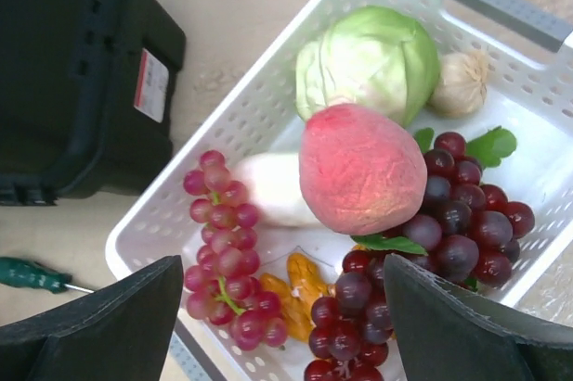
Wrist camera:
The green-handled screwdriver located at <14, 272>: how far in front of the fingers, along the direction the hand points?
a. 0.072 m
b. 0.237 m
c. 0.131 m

c

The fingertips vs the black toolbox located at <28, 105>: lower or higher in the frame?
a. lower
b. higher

a

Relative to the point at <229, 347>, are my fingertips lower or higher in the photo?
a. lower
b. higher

b

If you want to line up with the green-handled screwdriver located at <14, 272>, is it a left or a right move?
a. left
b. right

a

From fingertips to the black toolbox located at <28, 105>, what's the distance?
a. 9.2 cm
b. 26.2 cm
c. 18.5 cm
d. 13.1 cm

c

